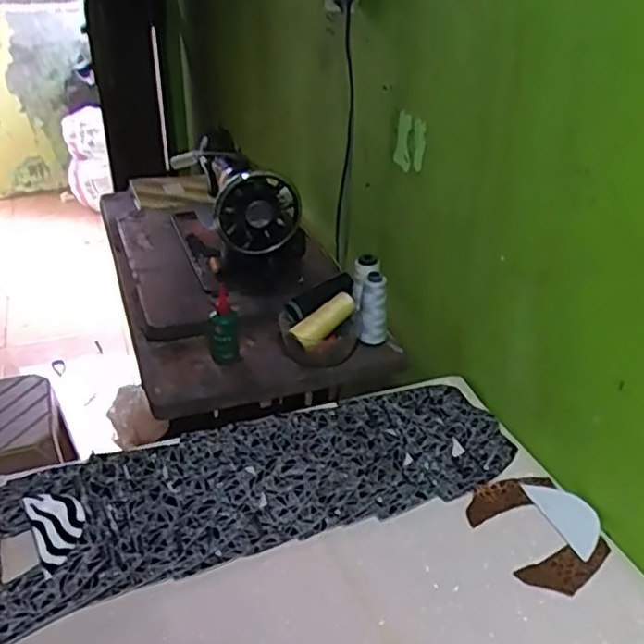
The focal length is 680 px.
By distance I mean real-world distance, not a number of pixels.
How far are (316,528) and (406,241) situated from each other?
572 mm

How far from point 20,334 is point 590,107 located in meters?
2.524

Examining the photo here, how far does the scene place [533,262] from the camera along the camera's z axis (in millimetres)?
807

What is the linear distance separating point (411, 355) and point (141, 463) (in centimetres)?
46.4

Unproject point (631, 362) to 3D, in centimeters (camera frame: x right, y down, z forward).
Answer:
(30.3, 3.9, 66.9)

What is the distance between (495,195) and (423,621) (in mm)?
500

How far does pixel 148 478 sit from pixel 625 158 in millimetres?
609

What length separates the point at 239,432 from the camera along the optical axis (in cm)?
85.2

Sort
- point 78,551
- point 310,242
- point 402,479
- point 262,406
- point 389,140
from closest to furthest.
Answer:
point 78,551
point 402,479
point 262,406
point 389,140
point 310,242

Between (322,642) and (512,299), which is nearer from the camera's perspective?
(322,642)

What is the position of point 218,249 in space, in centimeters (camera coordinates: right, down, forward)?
(-19.2, -13.5, 127.5)

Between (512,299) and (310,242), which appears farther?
(310,242)

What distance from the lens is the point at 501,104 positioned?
82.2 centimetres

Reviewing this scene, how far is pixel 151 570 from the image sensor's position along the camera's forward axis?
69.1cm

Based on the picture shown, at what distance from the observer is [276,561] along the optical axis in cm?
71.1

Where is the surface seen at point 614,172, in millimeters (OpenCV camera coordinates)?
(282, -144, 658)

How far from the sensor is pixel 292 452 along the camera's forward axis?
2.753 feet

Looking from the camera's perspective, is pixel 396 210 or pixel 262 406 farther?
pixel 396 210

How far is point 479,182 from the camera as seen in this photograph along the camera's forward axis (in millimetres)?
889

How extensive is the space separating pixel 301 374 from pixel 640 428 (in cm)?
48.4

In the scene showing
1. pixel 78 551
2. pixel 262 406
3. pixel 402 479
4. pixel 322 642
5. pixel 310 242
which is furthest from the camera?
pixel 310 242

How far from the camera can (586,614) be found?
65.5 cm

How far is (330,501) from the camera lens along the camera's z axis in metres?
0.771
